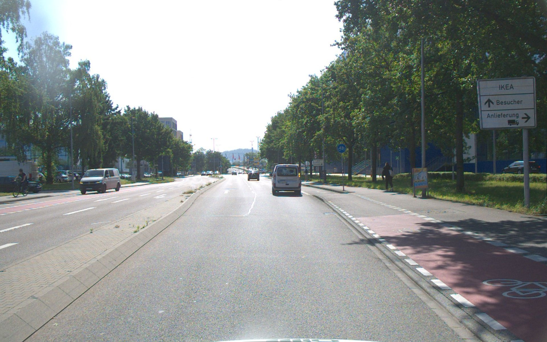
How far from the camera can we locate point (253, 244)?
931cm

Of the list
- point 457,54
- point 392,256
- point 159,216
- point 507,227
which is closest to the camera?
point 392,256

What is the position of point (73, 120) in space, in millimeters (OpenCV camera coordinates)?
(-21492, -4717, 48306)

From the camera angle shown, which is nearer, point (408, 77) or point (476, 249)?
point (476, 249)

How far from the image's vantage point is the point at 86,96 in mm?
48673

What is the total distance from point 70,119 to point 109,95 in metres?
18.1

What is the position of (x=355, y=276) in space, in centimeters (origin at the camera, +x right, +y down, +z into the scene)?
(112, 149, 665)

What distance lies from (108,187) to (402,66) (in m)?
25.6

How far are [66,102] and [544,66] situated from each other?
147 feet

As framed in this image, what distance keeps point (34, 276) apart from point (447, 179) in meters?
38.0

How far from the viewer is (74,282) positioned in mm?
5580

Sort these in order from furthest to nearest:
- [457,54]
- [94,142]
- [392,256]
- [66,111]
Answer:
[94,142] → [66,111] → [457,54] → [392,256]

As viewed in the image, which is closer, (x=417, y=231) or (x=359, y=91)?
(x=417, y=231)

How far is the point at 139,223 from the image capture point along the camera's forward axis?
1132 cm

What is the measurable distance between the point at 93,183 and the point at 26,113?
7387 millimetres

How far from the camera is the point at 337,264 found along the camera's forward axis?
7399 mm

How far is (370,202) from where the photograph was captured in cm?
1905

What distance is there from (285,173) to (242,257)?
19638 millimetres

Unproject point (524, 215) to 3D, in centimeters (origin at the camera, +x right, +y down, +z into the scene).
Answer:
(649, 118, 1210)

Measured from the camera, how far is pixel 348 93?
4210 cm

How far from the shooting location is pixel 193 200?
70.2ft

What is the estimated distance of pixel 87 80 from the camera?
49486mm

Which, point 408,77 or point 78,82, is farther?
point 78,82
